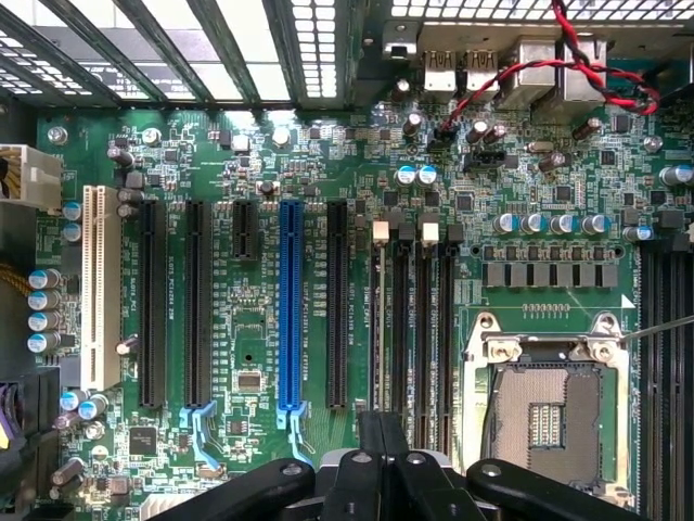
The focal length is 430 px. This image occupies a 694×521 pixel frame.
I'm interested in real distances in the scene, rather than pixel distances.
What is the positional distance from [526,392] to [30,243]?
23.3 cm

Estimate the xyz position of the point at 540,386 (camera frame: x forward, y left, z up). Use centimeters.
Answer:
(19.3, -8.8, -5.5)

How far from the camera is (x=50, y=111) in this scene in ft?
0.623

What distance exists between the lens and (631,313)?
19.5 cm

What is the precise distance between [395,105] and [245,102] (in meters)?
0.067

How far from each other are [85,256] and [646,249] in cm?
24.5

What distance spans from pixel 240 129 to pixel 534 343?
16.5 centimetres

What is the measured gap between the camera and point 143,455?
0.625 ft

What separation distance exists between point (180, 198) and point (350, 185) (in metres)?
0.077

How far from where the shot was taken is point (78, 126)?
191 millimetres

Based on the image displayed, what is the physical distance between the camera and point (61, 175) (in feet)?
0.618

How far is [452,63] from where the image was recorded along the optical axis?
0.585ft

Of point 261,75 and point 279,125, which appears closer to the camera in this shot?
point 261,75

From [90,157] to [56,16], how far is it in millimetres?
77

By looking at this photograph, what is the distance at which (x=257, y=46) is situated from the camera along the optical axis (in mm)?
142

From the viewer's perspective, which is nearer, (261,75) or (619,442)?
(261,75)

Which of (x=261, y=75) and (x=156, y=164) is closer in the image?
(x=261, y=75)

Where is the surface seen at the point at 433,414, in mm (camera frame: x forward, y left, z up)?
(192, -39, -67)

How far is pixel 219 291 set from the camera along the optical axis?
0.631 ft

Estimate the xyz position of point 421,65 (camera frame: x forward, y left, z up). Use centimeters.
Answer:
(18.3, -3.2, 8.6)

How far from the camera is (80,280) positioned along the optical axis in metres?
0.190
